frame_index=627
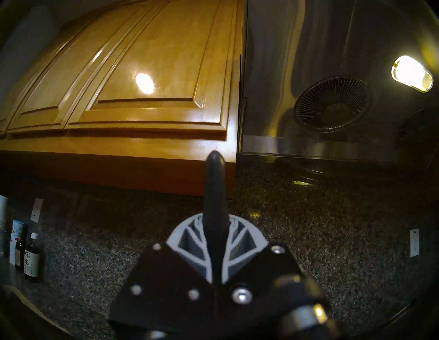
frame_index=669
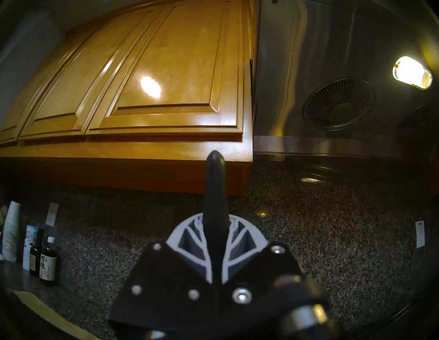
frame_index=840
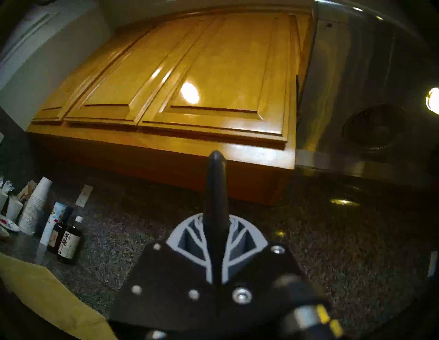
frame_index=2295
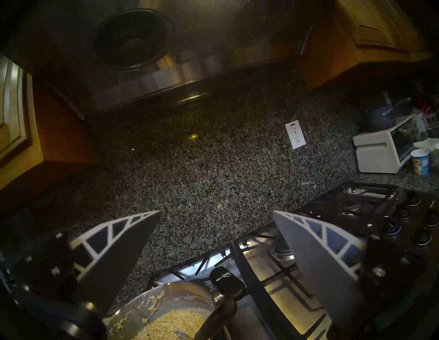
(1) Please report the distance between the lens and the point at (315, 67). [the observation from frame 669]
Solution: 0.349 m
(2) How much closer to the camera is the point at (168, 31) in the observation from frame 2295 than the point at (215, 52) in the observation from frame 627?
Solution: 0.057 m
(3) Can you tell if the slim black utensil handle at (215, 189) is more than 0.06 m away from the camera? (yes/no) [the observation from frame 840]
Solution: yes
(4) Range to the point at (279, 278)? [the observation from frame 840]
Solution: 0.059 m
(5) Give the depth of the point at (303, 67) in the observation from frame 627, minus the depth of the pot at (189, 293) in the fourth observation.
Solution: 0.045 m
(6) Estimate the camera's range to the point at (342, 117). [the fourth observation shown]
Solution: 0.740 m
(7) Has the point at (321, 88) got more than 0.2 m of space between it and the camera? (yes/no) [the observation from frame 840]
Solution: yes
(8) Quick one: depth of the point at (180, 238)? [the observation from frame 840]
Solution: 0.087 m
